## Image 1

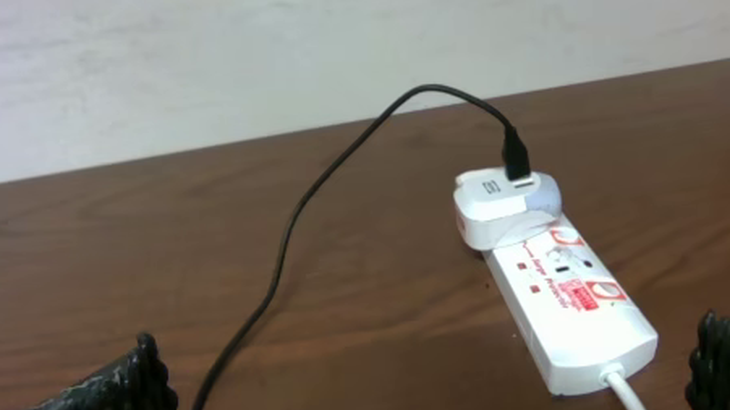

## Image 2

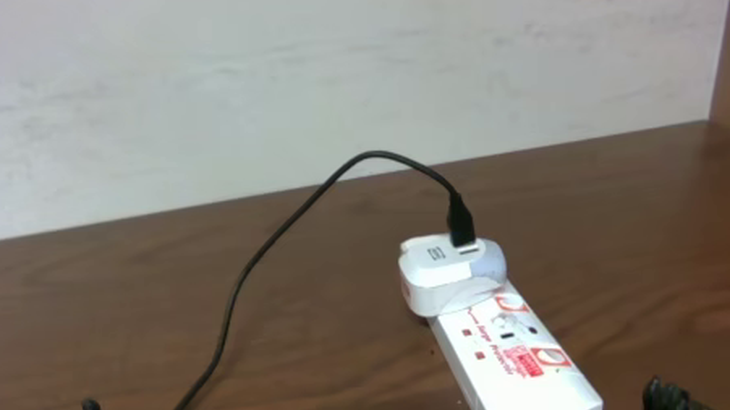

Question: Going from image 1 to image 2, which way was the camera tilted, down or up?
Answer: Up.

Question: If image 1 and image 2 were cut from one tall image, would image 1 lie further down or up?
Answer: Down.

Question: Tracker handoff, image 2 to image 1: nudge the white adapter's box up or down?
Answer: Up.

